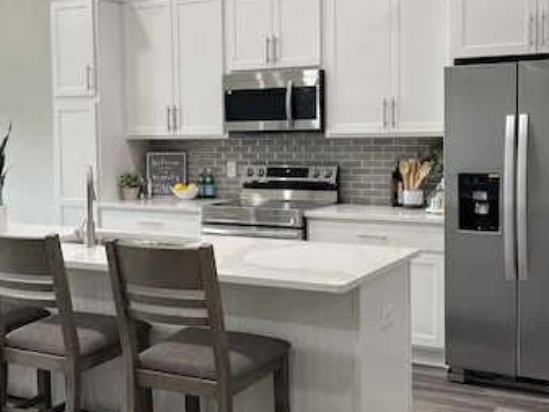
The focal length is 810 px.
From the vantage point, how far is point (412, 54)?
16.0ft

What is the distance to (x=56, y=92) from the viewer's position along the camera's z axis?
19.7ft

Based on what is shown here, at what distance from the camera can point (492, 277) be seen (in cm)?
429

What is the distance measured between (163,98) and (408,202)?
77.1 inches

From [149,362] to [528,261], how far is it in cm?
222

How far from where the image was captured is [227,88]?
553 cm

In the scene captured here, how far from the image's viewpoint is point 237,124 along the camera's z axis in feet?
18.2

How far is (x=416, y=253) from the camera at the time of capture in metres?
3.34

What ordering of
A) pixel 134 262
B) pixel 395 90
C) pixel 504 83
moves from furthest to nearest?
pixel 395 90 > pixel 504 83 > pixel 134 262

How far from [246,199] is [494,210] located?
6.76 ft

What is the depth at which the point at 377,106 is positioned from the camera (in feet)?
16.5

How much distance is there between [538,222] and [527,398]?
0.91 meters

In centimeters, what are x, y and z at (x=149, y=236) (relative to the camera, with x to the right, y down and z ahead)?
(-60, 15, 386)

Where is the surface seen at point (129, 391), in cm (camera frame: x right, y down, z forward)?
(-51, 65, 285)

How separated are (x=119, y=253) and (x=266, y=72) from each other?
9.51 ft

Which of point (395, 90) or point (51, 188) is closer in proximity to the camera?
point (395, 90)

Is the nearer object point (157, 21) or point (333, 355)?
point (333, 355)

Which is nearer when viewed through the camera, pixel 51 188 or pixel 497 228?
pixel 497 228

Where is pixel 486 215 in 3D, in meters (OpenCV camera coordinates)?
(1.11, 0.05, 4.29)

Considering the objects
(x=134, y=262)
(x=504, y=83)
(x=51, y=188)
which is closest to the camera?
(x=134, y=262)

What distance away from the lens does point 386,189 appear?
5.41 metres

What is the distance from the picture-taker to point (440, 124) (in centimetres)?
483

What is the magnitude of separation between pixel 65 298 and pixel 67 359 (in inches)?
9.3
